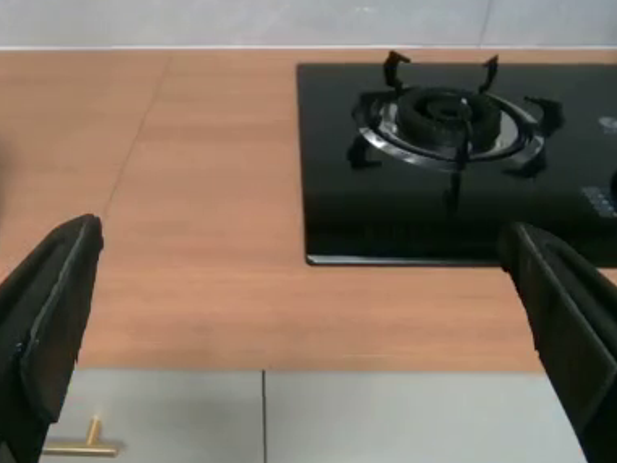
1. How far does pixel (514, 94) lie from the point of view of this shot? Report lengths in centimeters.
About 68.6 centimeters.
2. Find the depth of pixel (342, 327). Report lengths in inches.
Looks like 16.0 inches.
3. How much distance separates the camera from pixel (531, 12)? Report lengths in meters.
I'd estimate 0.853 meters.
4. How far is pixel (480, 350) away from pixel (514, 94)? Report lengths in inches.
~16.0 inches
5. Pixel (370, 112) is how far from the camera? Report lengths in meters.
The depth is 0.628 meters.
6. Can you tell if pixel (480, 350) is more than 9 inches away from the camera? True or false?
True
